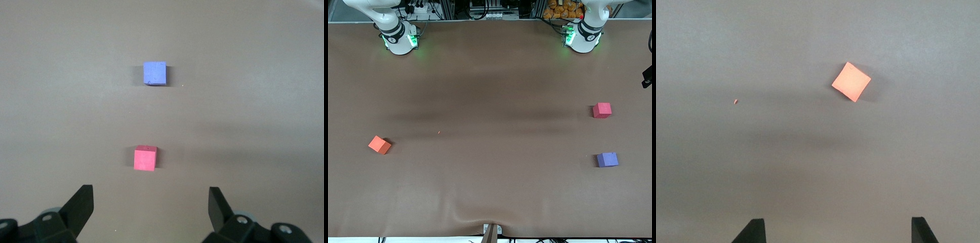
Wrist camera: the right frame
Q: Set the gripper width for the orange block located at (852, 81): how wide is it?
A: 6.3 centimetres
